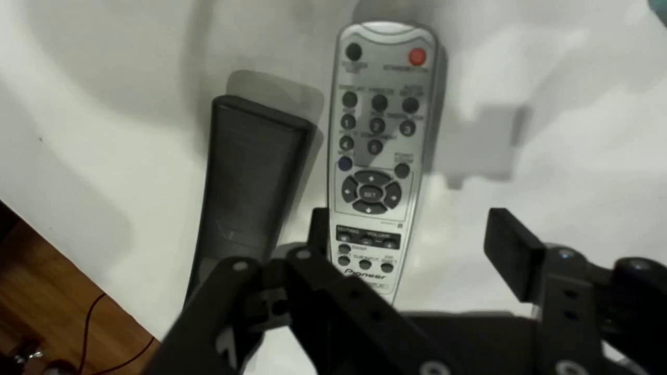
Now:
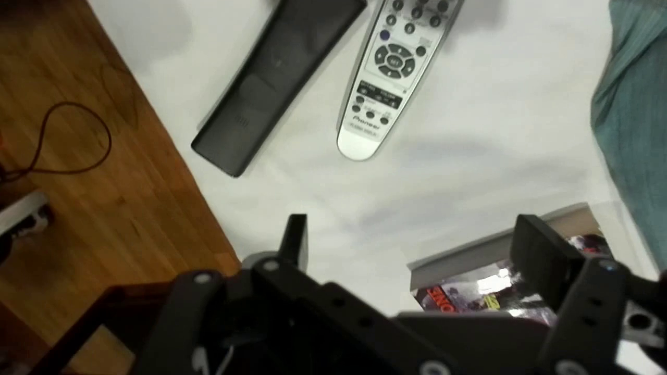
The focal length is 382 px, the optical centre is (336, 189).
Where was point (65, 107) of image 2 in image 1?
hidden
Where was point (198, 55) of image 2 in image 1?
[150, 248]
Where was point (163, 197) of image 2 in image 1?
hidden
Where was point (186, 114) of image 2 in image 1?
[162, 315]
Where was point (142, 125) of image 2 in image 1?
hidden
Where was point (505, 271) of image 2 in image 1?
out of view
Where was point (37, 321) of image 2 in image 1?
out of view
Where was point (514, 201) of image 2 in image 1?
hidden
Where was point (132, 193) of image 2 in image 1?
hidden
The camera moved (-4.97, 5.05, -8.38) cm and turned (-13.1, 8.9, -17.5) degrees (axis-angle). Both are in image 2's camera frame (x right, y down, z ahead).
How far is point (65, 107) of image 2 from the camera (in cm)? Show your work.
Same point in image 1: hidden, so can't triangulate
Depth ~ 106.5 cm
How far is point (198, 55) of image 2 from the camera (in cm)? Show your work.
Same point in image 1: (150, 248)
Lens distortion: small
With the camera's turn undone = (150, 248) rotated by (13.1, -8.9, 17.5) degrees = (72, 88)
Parallax in x = 72 - 198 = -126 px
Pixels from centre = 72 - 336 = -264 px
Depth = (focal length * move right - pixels from centre * move ahead) / parallax = (382 * (-4.97) - (-264) * (-8.38)) / (-126) = (-1898.54 - 2212.32) / (-126) = -4110.86 / (-126) = 32.6 cm
